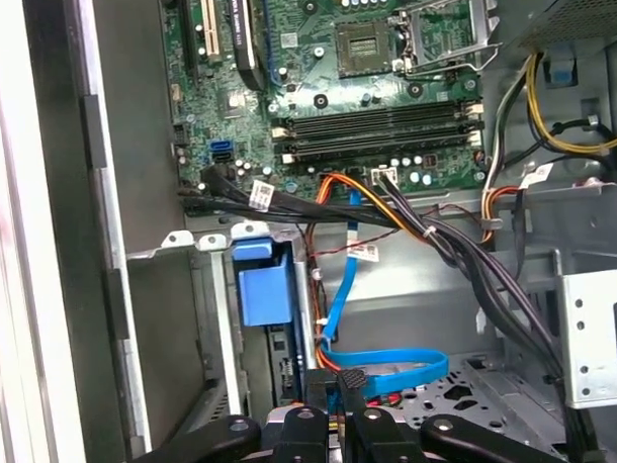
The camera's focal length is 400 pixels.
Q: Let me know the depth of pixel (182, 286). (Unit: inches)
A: 12.3 in
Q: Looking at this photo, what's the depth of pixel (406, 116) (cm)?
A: 31.3 cm
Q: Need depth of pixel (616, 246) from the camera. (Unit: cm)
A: 18.8 cm
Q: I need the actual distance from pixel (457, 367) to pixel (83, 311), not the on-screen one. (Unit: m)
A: 0.285 m
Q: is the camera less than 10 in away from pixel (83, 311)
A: yes
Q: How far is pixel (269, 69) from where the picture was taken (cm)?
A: 30.8 cm
